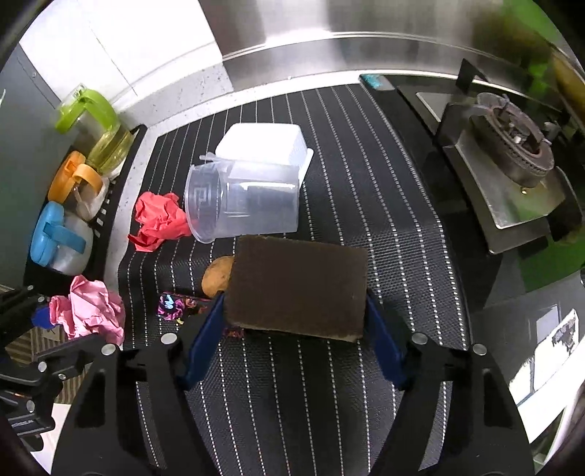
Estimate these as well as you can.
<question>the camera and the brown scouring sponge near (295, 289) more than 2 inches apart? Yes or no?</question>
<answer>yes</answer>
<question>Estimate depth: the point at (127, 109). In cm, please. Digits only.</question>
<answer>25.1</answer>
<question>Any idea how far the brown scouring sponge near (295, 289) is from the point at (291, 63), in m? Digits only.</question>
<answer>0.299</answer>
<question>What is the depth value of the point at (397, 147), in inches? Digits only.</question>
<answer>7.4</answer>
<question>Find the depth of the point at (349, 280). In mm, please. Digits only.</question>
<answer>108</answer>
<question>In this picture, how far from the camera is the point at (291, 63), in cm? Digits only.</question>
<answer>24.4</answer>
